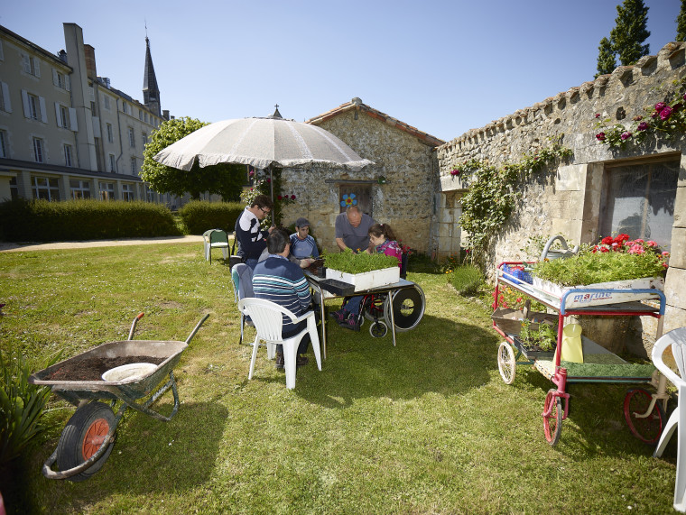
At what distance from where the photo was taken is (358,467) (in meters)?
2.71

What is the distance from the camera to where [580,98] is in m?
4.96

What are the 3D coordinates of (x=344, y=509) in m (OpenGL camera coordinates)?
(0.01, -1.69, -2.36)

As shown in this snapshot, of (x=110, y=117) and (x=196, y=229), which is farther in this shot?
(x=110, y=117)

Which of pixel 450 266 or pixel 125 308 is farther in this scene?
pixel 450 266

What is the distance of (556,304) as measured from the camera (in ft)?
9.69

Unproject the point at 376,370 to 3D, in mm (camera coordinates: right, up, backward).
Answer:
(403, -1345, -4191)

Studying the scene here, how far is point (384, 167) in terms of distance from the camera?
407 inches

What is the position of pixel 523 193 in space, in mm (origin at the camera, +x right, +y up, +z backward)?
(3237, 1146, -6289)

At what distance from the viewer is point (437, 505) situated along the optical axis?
2377 mm

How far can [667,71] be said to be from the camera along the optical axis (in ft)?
12.5

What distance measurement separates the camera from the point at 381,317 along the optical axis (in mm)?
5332

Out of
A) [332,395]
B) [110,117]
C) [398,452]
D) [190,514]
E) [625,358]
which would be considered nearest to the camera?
[190,514]

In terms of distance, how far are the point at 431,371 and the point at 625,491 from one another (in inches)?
77.4

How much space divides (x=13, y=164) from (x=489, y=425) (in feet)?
77.0

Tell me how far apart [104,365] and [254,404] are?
139 cm

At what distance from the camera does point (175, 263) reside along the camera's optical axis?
10.2 m

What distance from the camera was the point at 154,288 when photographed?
24.8 feet

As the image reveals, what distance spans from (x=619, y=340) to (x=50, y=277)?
36.5 ft

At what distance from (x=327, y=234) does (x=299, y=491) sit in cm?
815

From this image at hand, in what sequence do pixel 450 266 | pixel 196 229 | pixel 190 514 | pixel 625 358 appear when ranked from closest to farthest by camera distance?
pixel 190 514
pixel 625 358
pixel 450 266
pixel 196 229

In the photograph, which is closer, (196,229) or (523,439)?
(523,439)

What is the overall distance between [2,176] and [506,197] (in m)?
21.2
